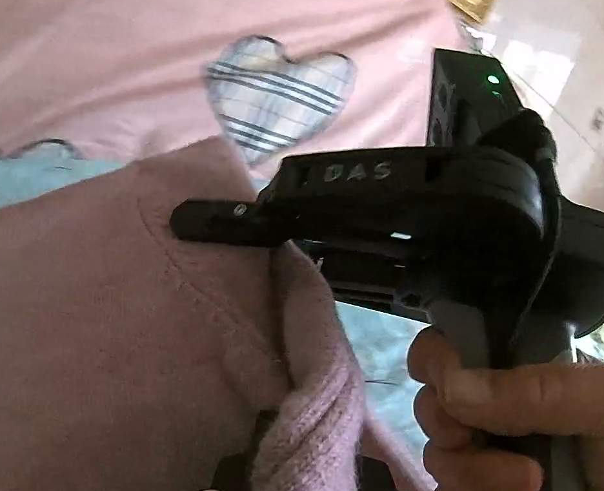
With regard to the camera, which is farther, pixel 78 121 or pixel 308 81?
pixel 308 81

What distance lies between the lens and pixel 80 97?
0.363m

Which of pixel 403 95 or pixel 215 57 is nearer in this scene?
pixel 215 57

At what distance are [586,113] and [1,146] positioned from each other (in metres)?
1.745

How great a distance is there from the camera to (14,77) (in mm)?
318

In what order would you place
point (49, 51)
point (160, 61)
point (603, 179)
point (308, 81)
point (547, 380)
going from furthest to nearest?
point (603, 179)
point (308, 81)
point (160, 61)
point (49, 51)
point (547, 380)

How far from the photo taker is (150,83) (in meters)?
0.411

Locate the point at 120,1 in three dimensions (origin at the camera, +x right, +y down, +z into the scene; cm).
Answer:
(-18.2, -26.2, 32.4)

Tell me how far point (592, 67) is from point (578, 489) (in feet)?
5.452

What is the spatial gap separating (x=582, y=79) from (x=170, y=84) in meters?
1.468

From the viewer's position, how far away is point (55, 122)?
1.202 ft

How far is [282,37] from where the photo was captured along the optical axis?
47.2cm

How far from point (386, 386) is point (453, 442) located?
0.786 feet

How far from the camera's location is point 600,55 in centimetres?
109.9

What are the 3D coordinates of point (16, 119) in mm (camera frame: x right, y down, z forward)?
(-312, -157, 345)

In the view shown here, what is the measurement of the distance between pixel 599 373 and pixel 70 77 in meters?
0.469

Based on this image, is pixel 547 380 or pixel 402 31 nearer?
pixel 547 380

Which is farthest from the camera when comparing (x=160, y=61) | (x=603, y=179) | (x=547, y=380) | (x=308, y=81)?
(x=603, y=179)

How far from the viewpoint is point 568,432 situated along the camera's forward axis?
79 mm

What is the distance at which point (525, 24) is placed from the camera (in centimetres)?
96.2

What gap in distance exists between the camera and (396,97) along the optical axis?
614mm

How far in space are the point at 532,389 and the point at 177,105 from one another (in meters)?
0.467

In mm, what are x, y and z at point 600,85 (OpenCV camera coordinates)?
(1163, -712, 1171)
